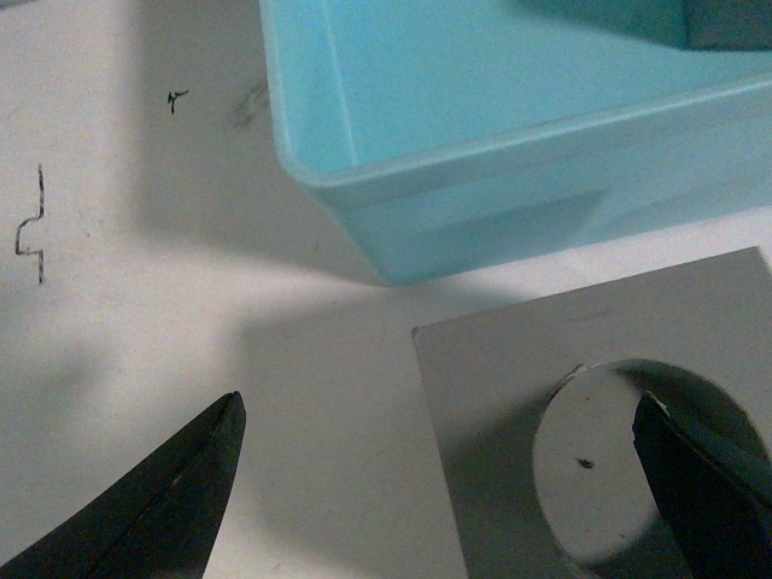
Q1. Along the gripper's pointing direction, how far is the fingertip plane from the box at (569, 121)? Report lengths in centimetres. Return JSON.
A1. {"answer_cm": 3.5}

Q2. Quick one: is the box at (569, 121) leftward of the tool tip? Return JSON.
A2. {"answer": false}

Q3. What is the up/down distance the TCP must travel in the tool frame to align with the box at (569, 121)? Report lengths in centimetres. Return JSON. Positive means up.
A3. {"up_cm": 5.0}

